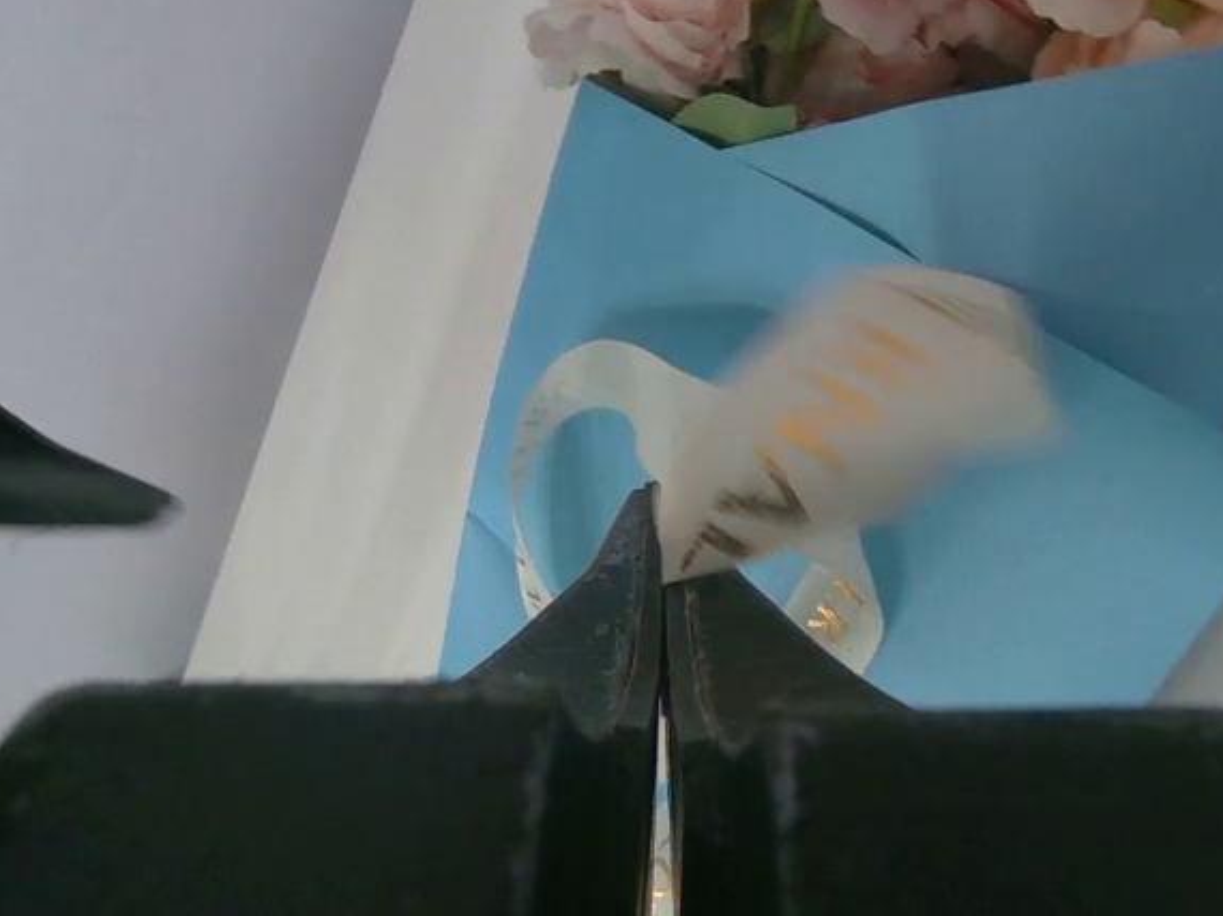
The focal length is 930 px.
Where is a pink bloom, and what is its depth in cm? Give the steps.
Pixel: (859, 84)
Edge pixels: (802, 85), (944, 54)
Apparent size = √((944 − 802)² + (85 − 54)²) = 145 px
Actual size ≈ 3.5 cm
Distance = focal length × actual size / apparent size = 930 × 3.5 / 145 = 22.4 cm
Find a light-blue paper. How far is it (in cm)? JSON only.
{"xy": [1157, 191], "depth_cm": 17.1}
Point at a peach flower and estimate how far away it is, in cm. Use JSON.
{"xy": [644, 16], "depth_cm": 23.0}
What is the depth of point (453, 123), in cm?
56.3
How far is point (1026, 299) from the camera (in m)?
0.18
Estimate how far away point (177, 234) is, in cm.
66.5
